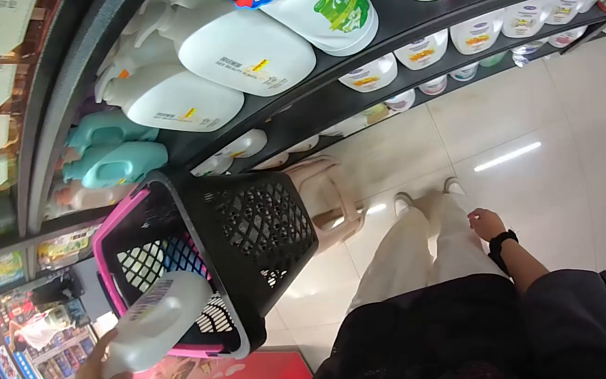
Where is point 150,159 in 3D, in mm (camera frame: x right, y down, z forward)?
(-318, -62, 529)

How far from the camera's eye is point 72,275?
4.551 feet

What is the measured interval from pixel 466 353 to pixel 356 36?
0.41 meters

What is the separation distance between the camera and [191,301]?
387 millimetres

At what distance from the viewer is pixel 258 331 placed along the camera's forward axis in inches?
17.76

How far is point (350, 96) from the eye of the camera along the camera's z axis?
0.72 meters

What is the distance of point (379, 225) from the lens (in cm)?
127.8

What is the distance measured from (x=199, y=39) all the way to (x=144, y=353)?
38.1 centimetres

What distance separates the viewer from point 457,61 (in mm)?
589

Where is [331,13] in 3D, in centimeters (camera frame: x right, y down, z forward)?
(2.5, -18.0, 25.0)

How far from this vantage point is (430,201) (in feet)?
3.77

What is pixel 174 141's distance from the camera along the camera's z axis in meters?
0.56

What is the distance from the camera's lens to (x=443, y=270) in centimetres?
49.3

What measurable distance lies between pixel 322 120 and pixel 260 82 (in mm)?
445

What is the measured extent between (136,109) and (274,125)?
0.53 m

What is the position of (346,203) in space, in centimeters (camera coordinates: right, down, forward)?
(18.0, 5.7, 118.8)

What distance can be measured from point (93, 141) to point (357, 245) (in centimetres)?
117.7
